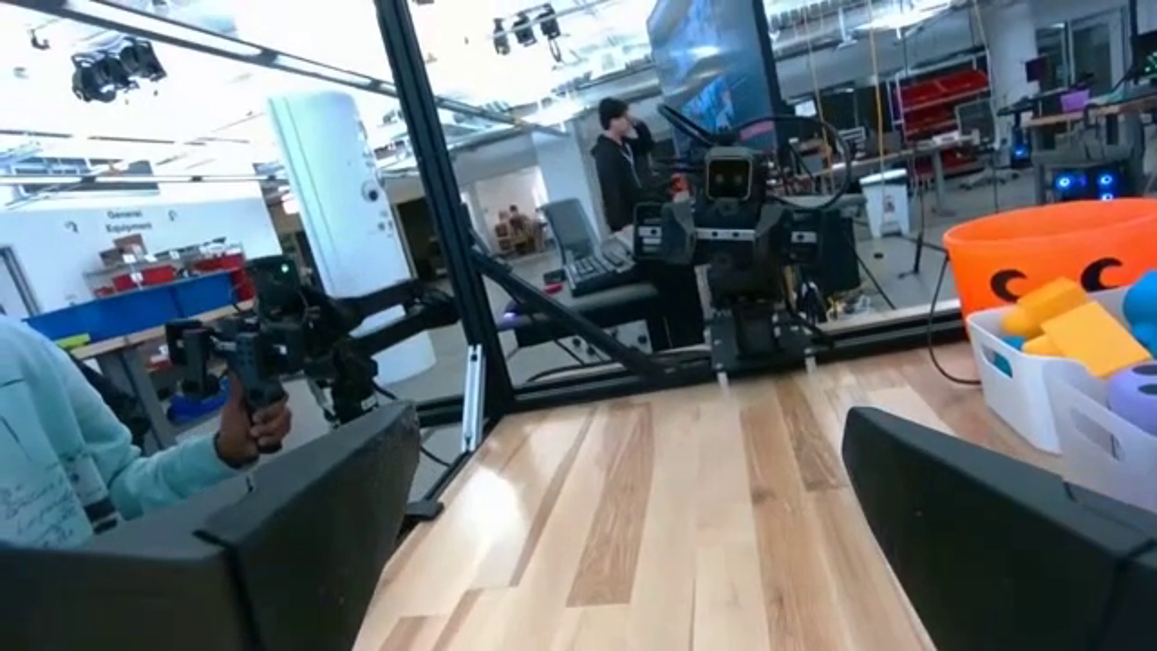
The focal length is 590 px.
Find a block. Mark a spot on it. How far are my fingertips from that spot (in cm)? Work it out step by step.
Where the fingertips would meet: pixel (636, 428), depth ≈ 10.9 cm
Block: pixel (1091, 340), depth ≈ 42.5 cm
Forward = object depth - fingertip depth = 42.5 - 10.9 = 31.6 cm
Right of the fingertips ≈ 36.2 cm
Down from the fingertips ≈ -0.9 cm
Straight-line distance = sqrt(forward^2 + right^2 + down^2) = sqrt(31.6^2 + 36.2^2 + (-0.9)^2) = 48.1 cm
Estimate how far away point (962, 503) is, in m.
0.08
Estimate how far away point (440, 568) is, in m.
0.49
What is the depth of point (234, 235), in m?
4.64
